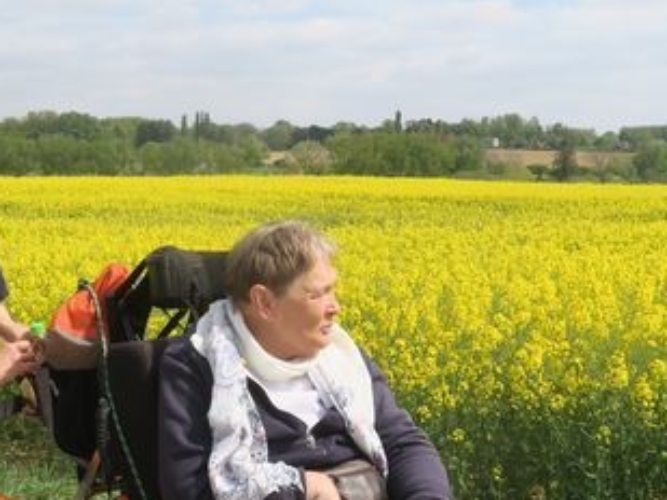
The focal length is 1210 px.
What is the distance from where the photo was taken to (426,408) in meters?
5.78

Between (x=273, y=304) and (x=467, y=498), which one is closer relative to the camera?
(x=273, y=304)

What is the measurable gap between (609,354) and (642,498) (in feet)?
3.47

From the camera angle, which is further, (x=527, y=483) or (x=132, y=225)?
(x=132, y=225)

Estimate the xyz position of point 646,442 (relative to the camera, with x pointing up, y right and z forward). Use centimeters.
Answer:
(-81, 131, 518)

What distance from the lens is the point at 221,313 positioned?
294 cm

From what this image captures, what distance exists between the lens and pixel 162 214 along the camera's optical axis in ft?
74.8

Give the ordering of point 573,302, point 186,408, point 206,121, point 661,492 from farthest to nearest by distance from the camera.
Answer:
point 206,121
point 573,302
point 661,492
point 186,408

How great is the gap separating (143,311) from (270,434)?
609 millimetres

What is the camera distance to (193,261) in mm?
3148

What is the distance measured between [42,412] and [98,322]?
393 millimetres

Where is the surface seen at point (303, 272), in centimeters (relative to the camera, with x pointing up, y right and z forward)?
(-5, -7, 284)

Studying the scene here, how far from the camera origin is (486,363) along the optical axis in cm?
589

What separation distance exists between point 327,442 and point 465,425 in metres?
2.80

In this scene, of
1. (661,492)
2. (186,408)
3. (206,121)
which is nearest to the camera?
(186,408)

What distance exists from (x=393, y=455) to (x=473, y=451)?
2.55 meters

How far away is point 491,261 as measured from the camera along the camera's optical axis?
9976 millimetres

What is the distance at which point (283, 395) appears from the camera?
2.89 metres

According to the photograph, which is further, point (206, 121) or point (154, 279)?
point (206, 121)

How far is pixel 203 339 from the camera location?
9.41 ft

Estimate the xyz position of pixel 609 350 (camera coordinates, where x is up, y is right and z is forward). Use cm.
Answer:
(-50, 136, 611)

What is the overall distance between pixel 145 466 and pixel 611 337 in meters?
3.97

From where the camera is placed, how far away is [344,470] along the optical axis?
2.87m
